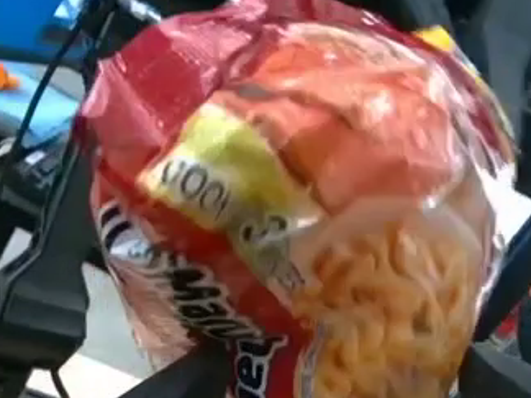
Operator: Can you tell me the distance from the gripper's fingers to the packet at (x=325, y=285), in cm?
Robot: 3.2 cm
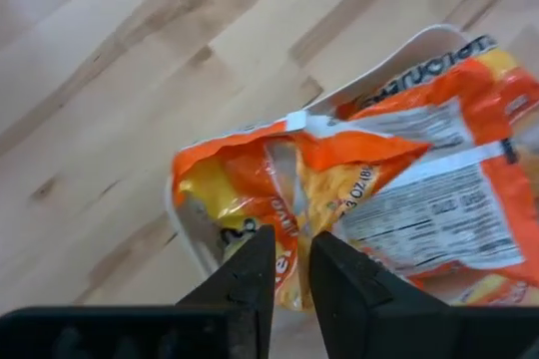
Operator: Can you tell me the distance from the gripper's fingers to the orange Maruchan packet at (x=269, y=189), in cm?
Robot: 2.1 cm
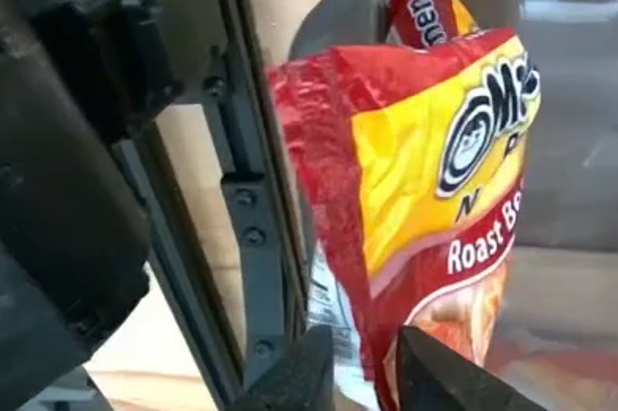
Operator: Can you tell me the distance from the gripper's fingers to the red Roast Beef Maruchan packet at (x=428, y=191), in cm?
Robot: 3.6 cm
